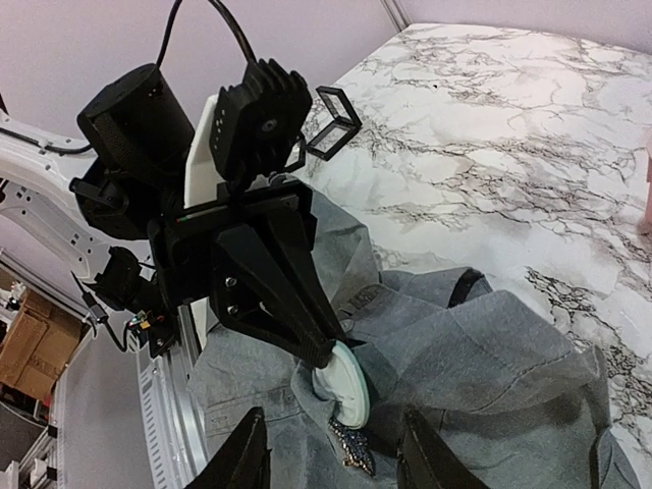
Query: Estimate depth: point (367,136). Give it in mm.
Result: Approximately 492 millimetres
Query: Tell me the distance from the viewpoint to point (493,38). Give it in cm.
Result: Approximately 47.6 centimetres
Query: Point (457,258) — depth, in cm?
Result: Approximately 30.1 centimetres
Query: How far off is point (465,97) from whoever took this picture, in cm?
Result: Approximately 42.5 centimetres
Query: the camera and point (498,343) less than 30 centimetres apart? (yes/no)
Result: Yes
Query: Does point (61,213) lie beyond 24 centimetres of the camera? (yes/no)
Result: Yes
